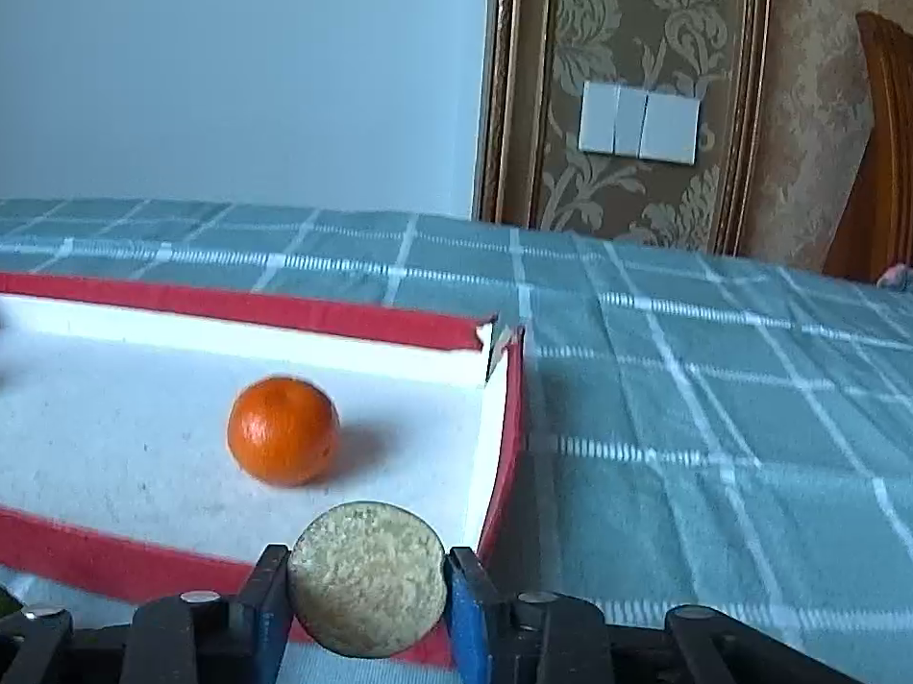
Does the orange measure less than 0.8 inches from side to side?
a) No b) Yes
a) No
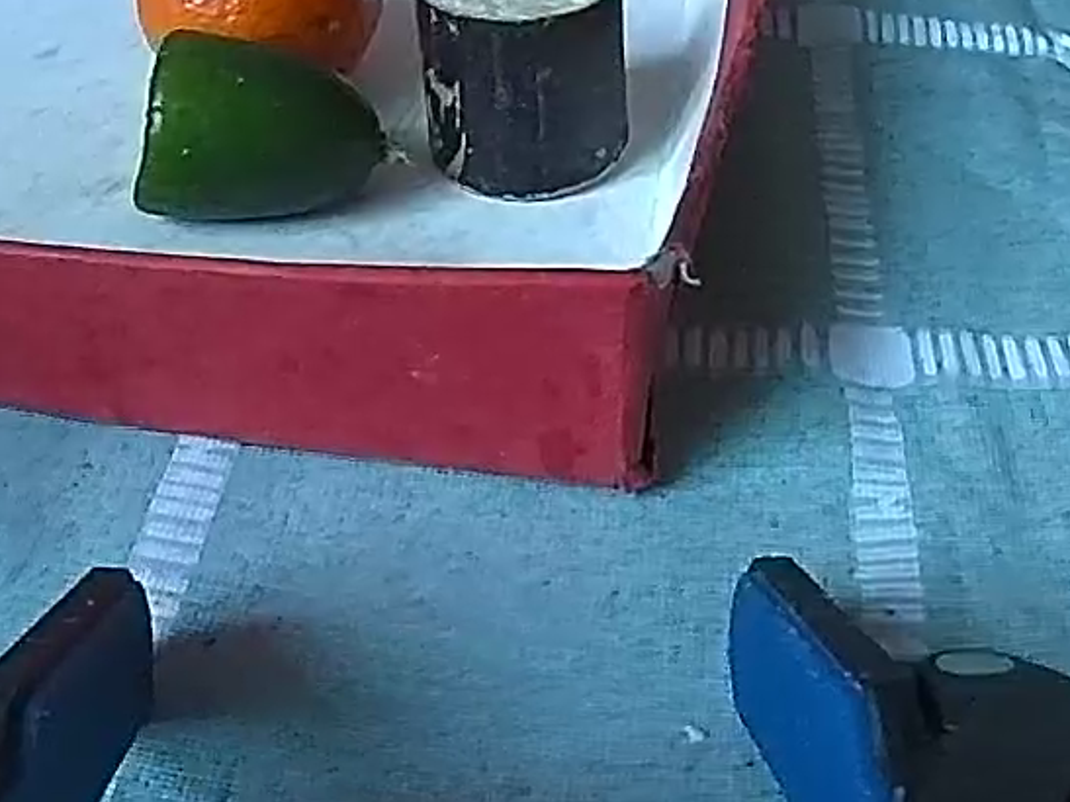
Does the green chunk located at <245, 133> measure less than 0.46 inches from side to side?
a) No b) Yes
a) No
